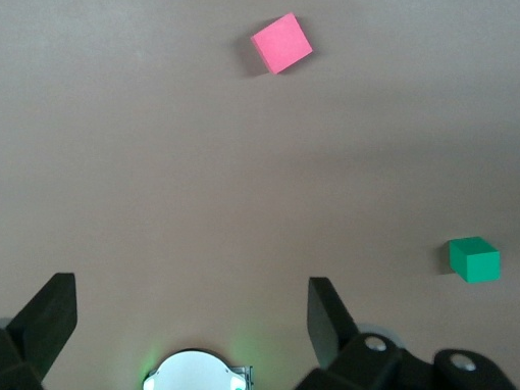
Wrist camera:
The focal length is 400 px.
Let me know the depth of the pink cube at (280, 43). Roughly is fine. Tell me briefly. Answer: About 530 mm.
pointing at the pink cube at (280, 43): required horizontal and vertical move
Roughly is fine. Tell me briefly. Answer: Slide 95 mm to the right and 172 mm up.
